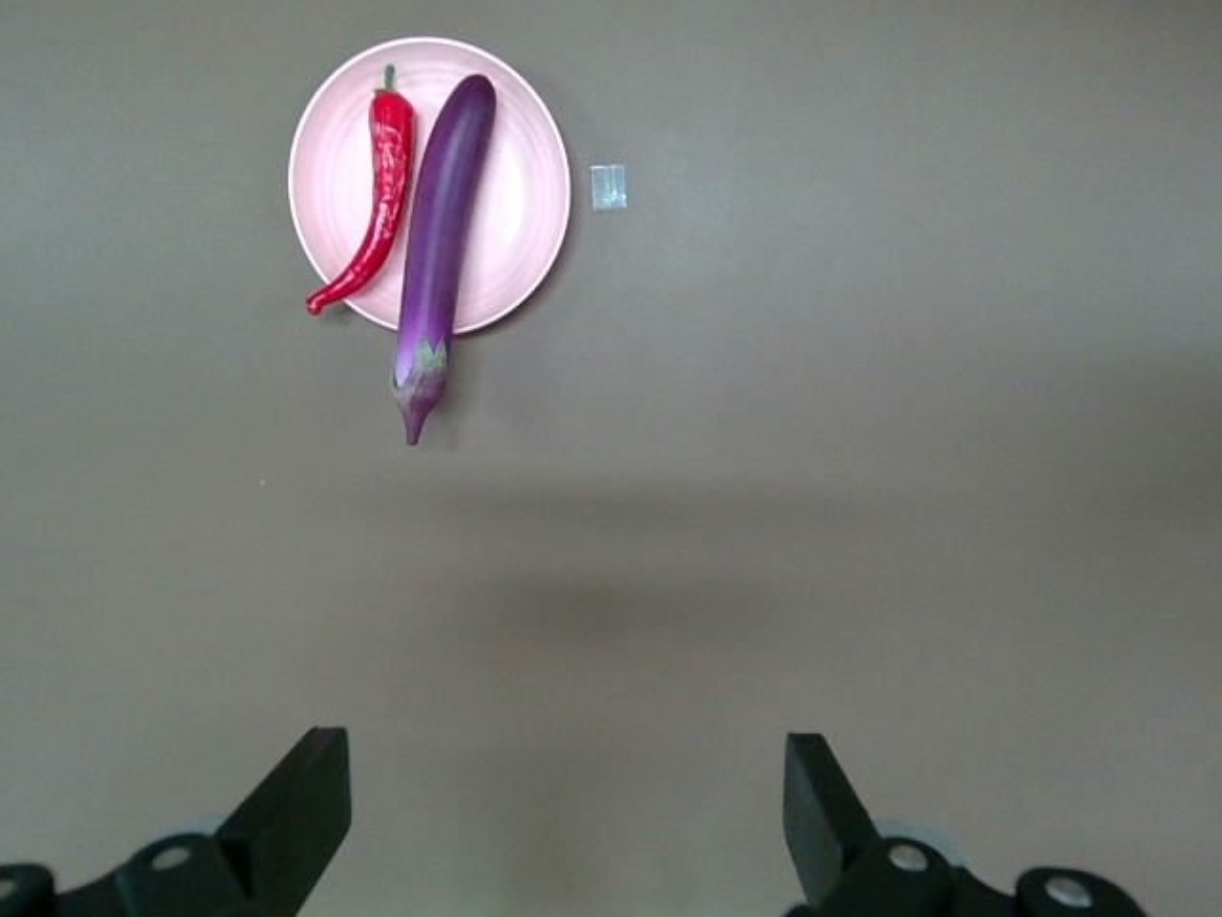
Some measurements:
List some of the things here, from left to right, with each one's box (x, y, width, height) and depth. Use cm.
- pink plate: [288, 38, 283, 294]; 52.6 cm
- red chili pepper: [306, 65, 108, 250]; 50.0 cm
- purple eggplant: [391, 75, 105, 370]; 49.1 cm
- clear tape piece: [590, 164, 38, 46]; 52.6 cm

